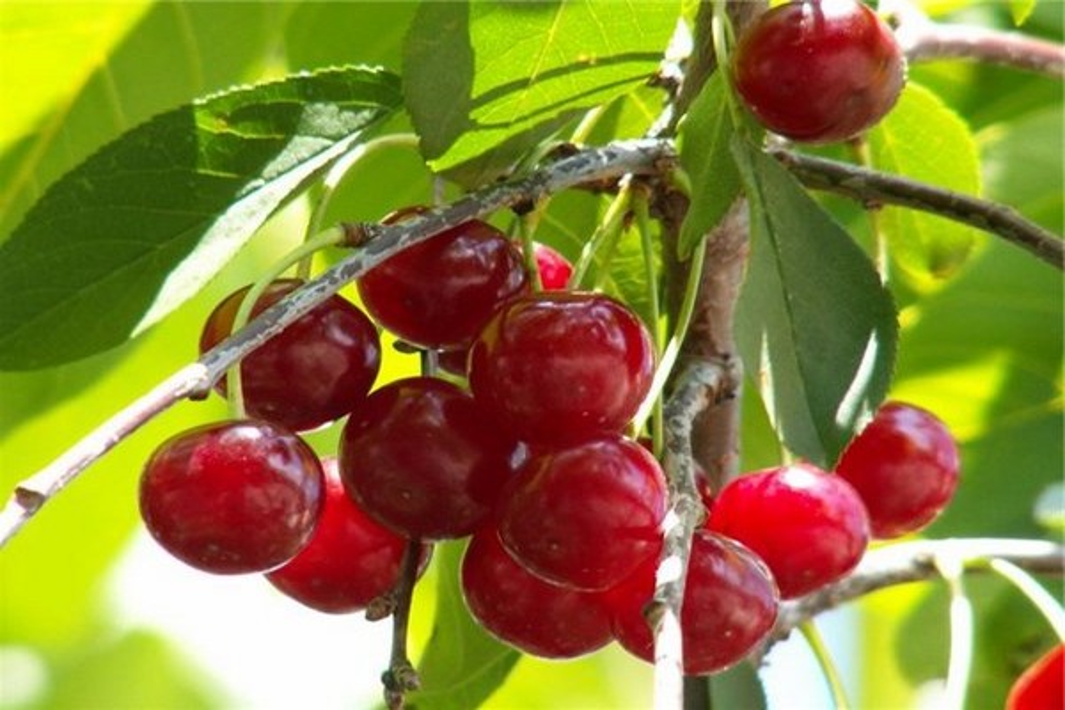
- For a two-finger grasp, how wide is the green leaf at (808, 315)?
- approx. 0.7 inches
- What gripper opening do I need for the cherry at (233, 496)?
- approx. 0.7 inches
- how wide the thin twig at (925, 201) is?
- approx. 0.1 inches
- How far off is the green leaf at (808, 315) from whoever took this picture?
- approx. 14.3 inches
